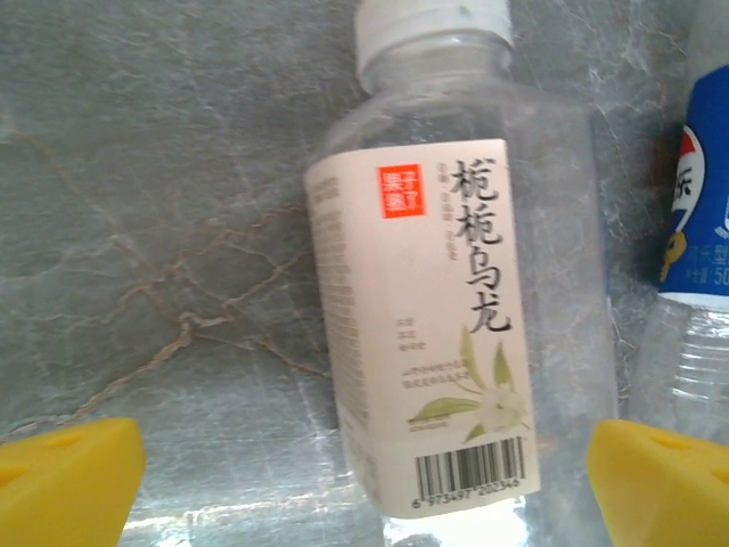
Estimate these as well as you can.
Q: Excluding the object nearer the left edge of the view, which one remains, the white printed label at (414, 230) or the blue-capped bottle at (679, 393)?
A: the blue-capped bottle
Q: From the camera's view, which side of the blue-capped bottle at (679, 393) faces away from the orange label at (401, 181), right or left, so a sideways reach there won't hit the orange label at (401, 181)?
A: right
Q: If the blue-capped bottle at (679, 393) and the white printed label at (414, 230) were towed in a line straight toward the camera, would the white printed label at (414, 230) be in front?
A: yes
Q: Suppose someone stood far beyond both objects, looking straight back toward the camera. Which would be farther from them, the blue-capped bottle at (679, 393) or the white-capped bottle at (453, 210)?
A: the white-capped bottle
